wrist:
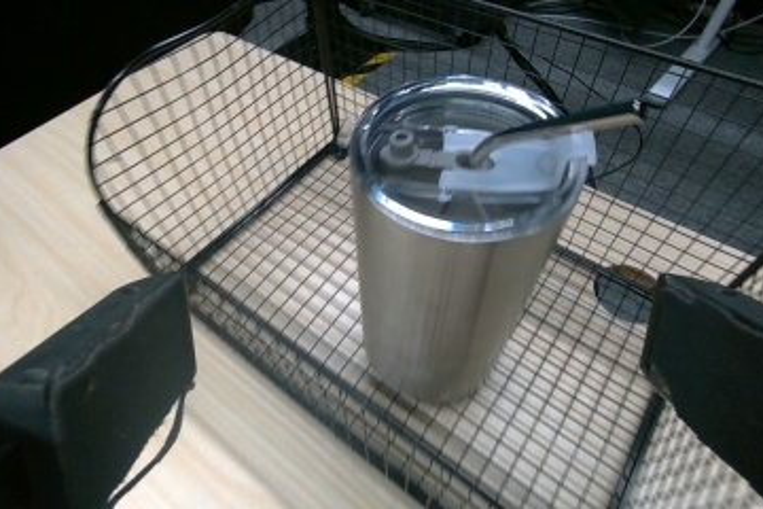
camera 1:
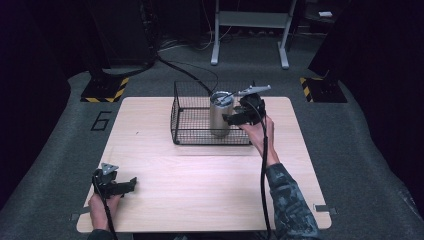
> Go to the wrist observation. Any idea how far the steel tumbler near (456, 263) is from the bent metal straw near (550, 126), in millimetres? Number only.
57
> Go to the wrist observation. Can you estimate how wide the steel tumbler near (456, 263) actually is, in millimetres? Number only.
87
